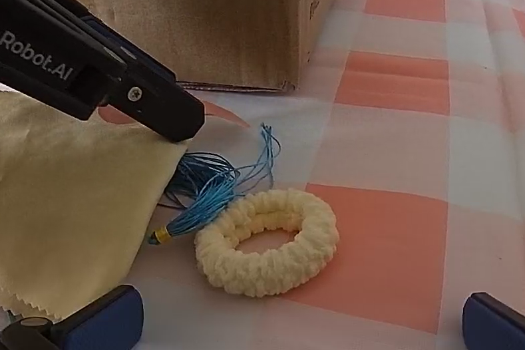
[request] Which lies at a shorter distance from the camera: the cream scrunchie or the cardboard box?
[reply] The cream scrunchie.
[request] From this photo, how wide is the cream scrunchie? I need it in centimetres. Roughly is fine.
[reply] Something like 5 centimeters.
